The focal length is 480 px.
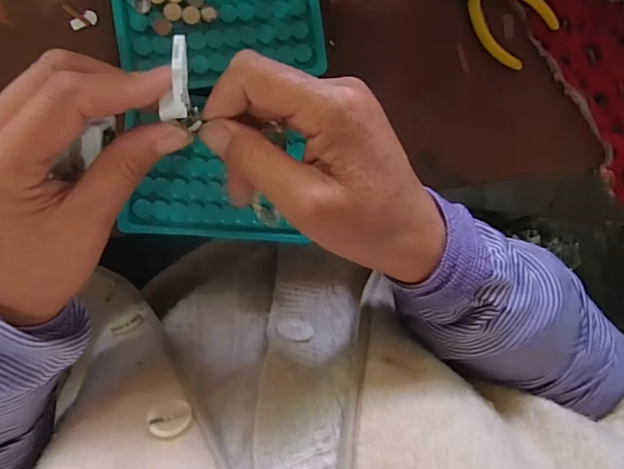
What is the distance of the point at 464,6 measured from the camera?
341 millimetres

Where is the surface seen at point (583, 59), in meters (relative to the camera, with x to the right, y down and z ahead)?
(0.202, -0.133, 0.359)

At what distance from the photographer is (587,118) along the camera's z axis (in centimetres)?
36.7

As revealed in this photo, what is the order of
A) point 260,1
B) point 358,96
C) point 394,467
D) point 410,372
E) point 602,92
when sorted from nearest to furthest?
point 358,96 → point 394,467 → point 410,372 → point 260,1 → point 602,92

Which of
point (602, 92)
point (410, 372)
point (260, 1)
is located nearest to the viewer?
point (410, 372)

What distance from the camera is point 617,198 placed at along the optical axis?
405 millimetres

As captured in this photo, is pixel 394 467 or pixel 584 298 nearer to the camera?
pixel 394 467

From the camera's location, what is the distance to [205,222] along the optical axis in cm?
32.7

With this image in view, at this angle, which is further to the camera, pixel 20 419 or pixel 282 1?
pixel 282 1

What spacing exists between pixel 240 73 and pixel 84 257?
0.360ft

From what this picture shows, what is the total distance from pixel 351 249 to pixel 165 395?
131 mm

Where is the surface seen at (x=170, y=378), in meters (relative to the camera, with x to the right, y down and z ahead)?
(-0.081, 0.080, 0.275)

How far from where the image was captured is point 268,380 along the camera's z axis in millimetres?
288

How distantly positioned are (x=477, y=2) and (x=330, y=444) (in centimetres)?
30.7

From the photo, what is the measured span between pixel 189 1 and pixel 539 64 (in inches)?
10.14

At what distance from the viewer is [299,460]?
0.783 feet

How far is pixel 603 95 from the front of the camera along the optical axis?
36.5cm

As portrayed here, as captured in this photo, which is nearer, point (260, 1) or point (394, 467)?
point (394, 467)

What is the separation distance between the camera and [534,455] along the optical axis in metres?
0.264

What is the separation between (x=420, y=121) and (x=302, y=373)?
0.200 m

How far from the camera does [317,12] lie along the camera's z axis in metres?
0.304

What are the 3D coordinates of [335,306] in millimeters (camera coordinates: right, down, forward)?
(16, 51, 362)

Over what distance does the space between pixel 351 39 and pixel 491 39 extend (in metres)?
0.103
